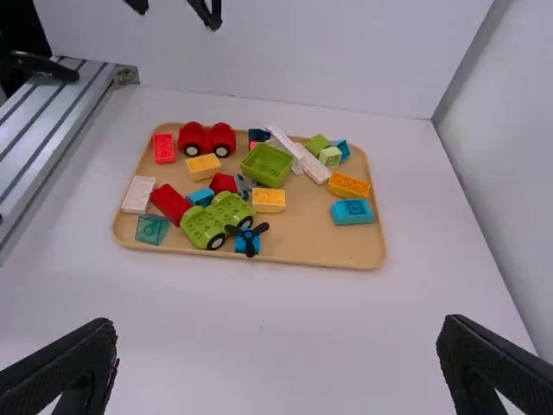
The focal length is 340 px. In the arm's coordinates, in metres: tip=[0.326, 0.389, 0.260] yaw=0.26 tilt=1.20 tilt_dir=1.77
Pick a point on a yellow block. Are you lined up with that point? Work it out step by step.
Yellow block: pixel (268, 201)
Going straight down, the gripper lands: below the picture
Gap right in the picture: about 0.021 m
Gap up in the picture: about 0.308 m
Picture right, in the arm's axes = (cos(yaw), sin(yaw)) = (cos(0.26), sin(0.26)) = (0.966, 0.257)
Picture up, in the arm's axes = (-sin(yaw), cos(yaw)) = (-0.257, 0.966)
Move = gap right * picture right + gap up * picture up = 0.021 * (0.966, 0.257) + 0.308 * (-0.257, 0.966) = (-0.059, 0.303) m
Target = tip + move = (0.326, 0.389) + (-0.059, 0.303) = (0.267, 0.692) m
Distance to move = sqrt((-0.059)^2 + 0.303^2) = 0.309 m
Lined up (within 0.02 m)? 0.309 >= 0.02, so no
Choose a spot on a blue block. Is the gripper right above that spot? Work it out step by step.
Blue block: pixel (348, 211)
Going straight down, the gripper lands: below the picture
Gap right in the picture: about 0.142 m
Gap up in the picture: about 0.305 m
Picture right, in the arm's axes = (cos(yaw), sin(yaw)) = (cos(0.26), sin(0.26)) = (0.966, 0.257)
Picture up, in the arm's axes = (-sin(yaw), cos(yaw)) = (-0.257, 0.966)
Move = gap right * picture right + gap up * picture up = 0.142 * (0.966, 0.257) + 0.305 * (-0.257, 0.966) = (0.059, 0.331) m
Target = tip + move = (0.326, 0.389) + (0.059, 0.331) = (0.385, 0.720) m
Distance to move = sqrt(0.059^2 + 0.331^2) = 0.336 m
Lined up (within 0.02 m)? 0.336 >= 0.02, so no
